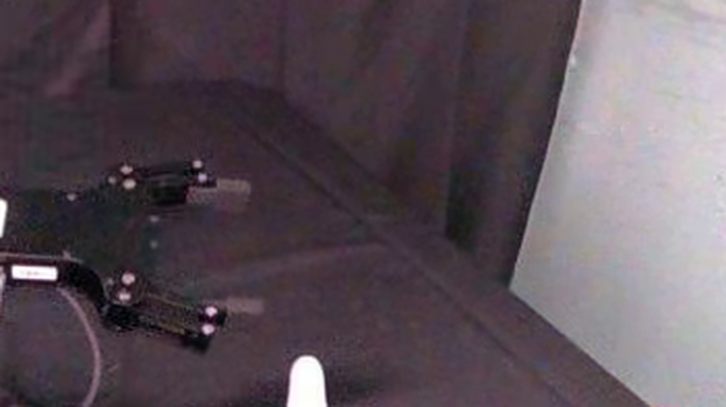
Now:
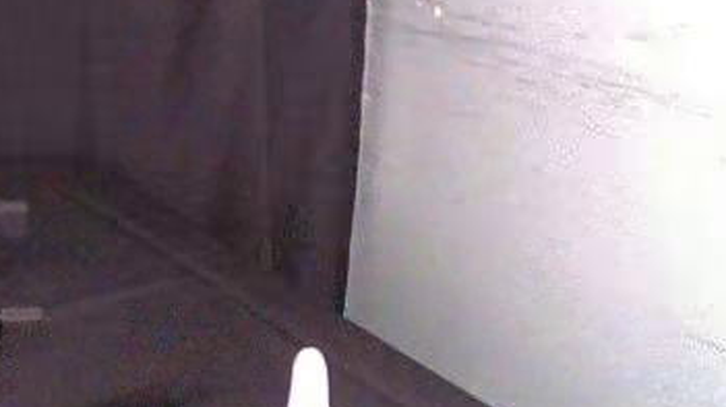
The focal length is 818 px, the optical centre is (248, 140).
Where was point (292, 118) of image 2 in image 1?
[488, 76]
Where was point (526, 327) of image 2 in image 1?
[715, 330]
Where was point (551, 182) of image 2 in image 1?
out of view
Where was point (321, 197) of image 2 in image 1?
[507, 159]
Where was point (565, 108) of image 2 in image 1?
out of view
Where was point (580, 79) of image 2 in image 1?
out of view
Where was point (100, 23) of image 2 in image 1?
out of view
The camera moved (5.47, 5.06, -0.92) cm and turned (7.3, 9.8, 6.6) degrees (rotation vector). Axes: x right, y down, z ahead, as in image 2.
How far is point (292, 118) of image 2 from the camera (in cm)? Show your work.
In image 1: (488, 76)
Lens distortion: small
With the camera's turn undone = (488, 76) rotated by (-7.3, -9.8, -6.6) degrees = (339, 163)
Shift in x = 339 - 292 = 47 px
Pixels from centre = 339 - 248 = 91 px
Depth = (focal length · move right - pixels from centre · move ahead) / shift = (818 · 5.47 - 91 · (-0.92)) / 47 = (4474.46 - (-83.72)) / 47 = 4558.18 / 47 = 97.0 cm
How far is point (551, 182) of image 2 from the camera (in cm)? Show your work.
In image 1: out of view, so can't triangulate
Depth by eye ≈ 79.2 cm
